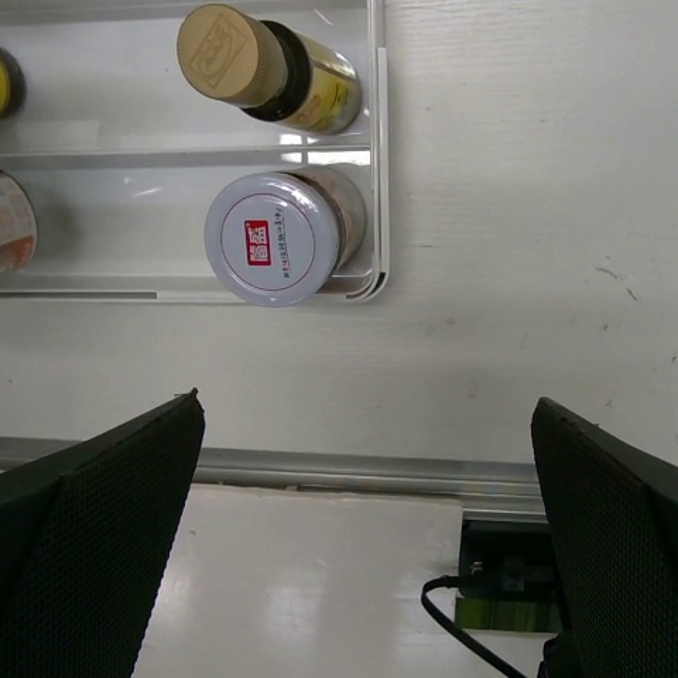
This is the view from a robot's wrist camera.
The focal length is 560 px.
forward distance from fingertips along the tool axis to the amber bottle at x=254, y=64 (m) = 0.099
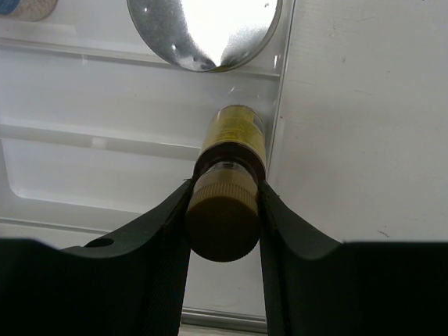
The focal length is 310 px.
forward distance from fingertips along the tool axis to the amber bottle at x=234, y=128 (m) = 0.038
